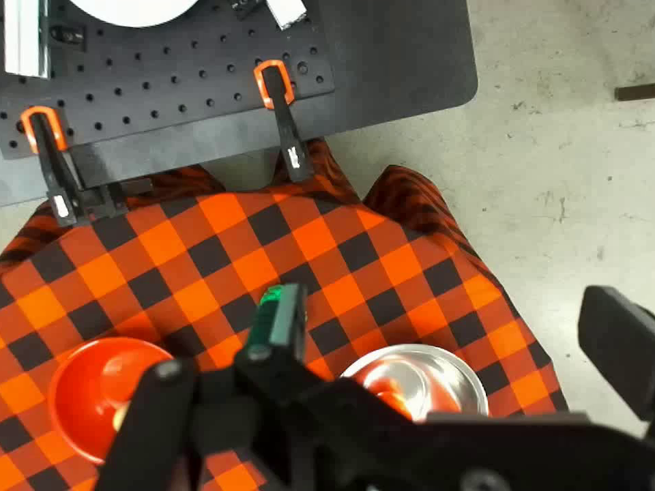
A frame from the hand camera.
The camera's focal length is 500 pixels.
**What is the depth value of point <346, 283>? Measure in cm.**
Roughly 62.2 centimetres.

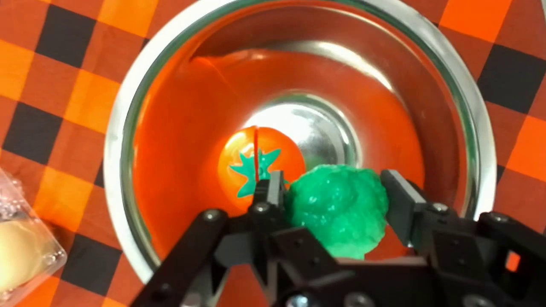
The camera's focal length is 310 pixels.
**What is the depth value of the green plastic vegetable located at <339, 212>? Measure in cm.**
Roughly 13.4 centimetres.

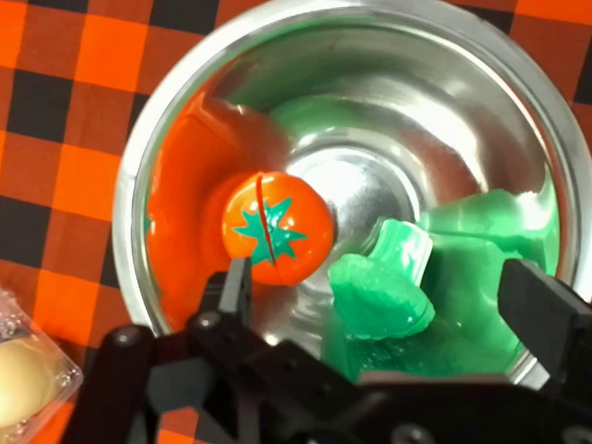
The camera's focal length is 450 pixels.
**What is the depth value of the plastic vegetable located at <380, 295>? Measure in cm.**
Roughly 20.6 centimetres.

